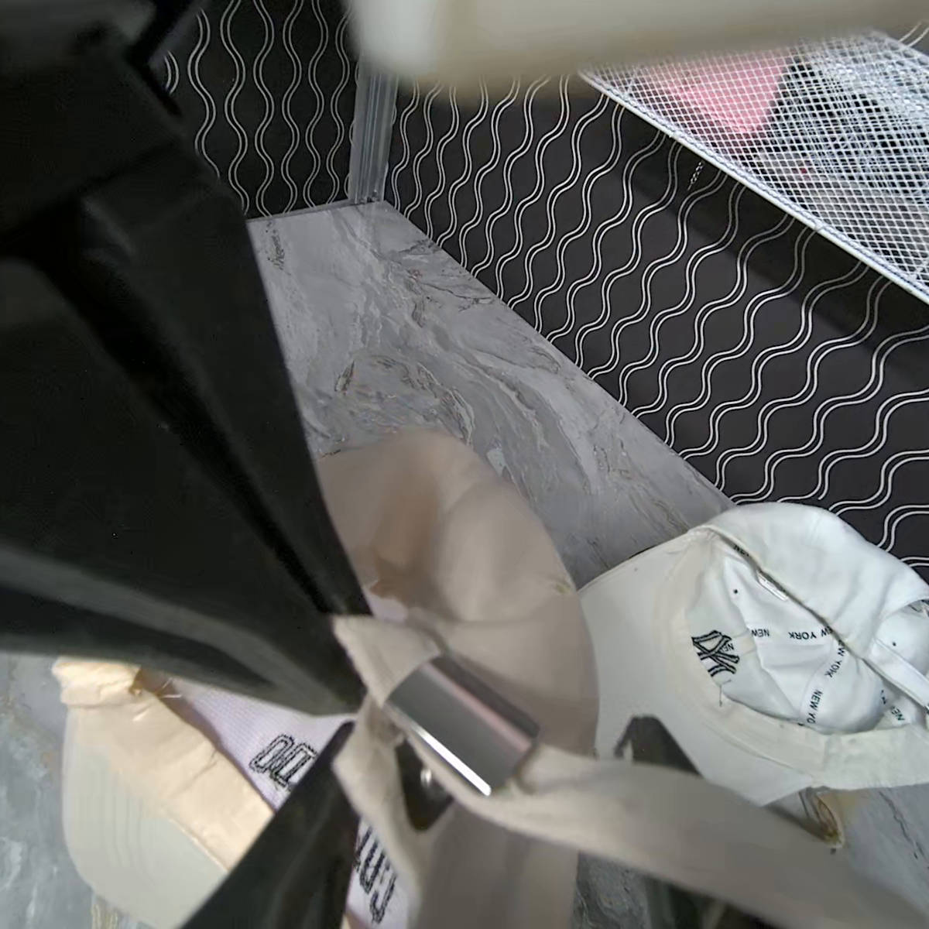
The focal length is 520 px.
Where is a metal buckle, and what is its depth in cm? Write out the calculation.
Location: (458, 725)
Edges: (410, 673), (518, 768)
Apparent size = √((518 − 410)² + (768 − 673)²) = 144 px
Actual size ≈ 2.0 cm
Distance = focal length × actual size ÷ apparent size = 520 × 2.0 ÷ 144 = 7.2 cm
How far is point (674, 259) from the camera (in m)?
0.616
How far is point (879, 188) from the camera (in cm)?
38.5
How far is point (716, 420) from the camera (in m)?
0.651
